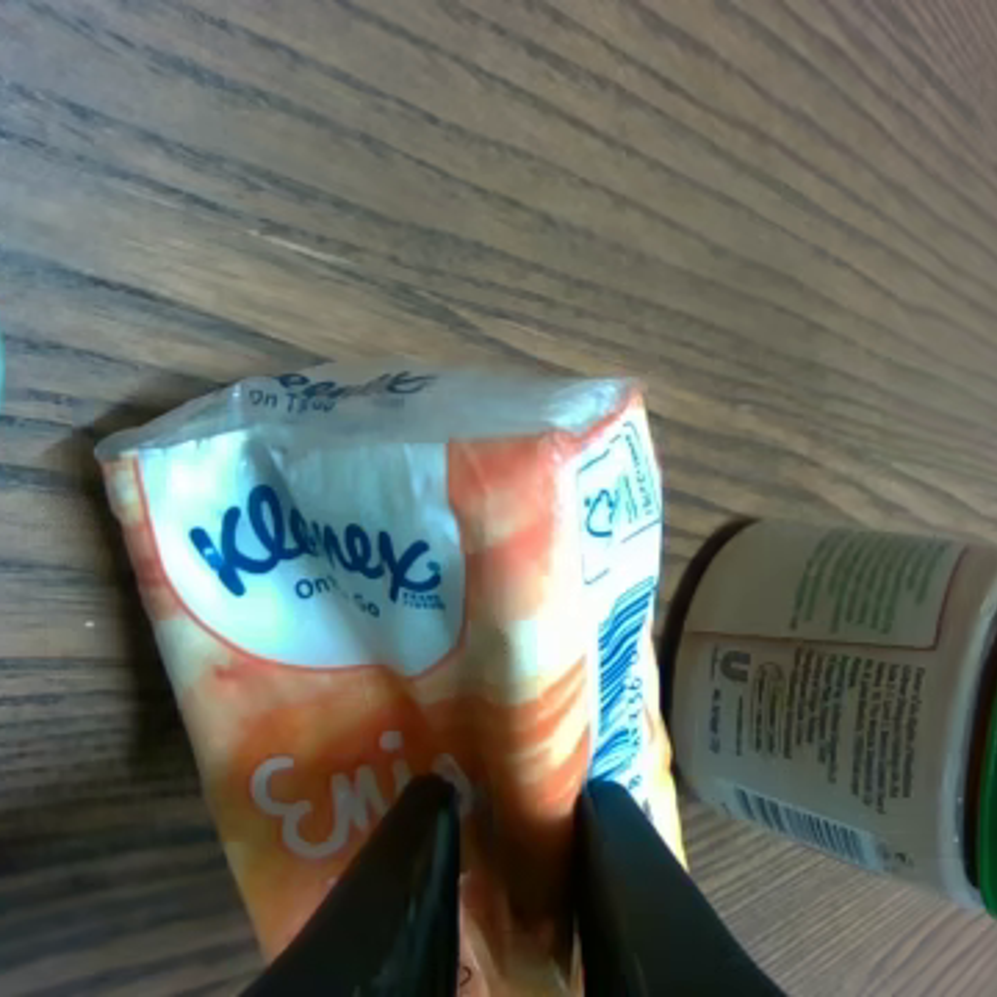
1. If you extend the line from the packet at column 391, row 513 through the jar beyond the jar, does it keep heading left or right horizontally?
right
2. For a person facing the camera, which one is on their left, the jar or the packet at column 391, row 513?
the jar
